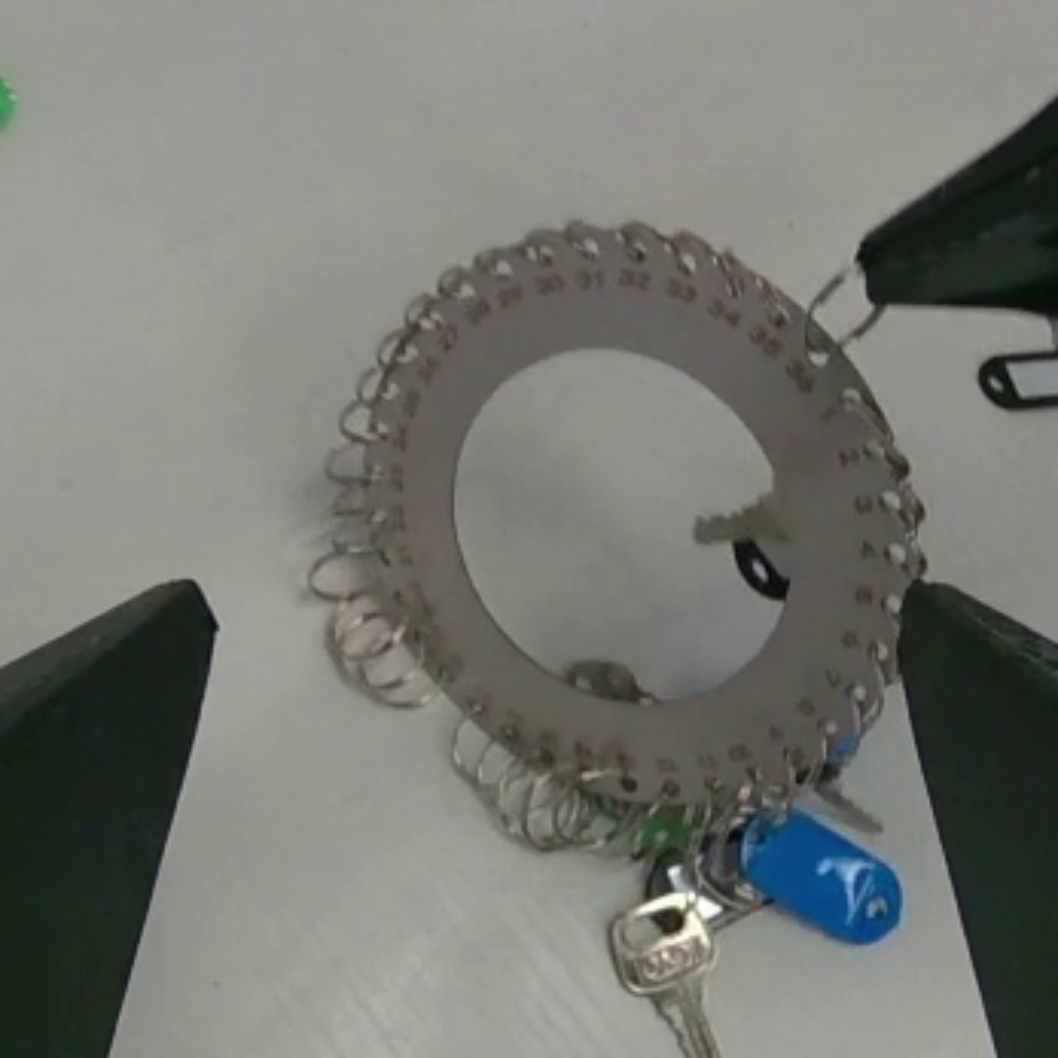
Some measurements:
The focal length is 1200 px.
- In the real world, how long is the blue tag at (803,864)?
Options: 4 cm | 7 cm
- 4 cm
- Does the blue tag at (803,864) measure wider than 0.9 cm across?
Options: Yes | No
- Yes
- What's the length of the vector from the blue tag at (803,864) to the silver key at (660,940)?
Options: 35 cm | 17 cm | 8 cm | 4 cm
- 4 cm
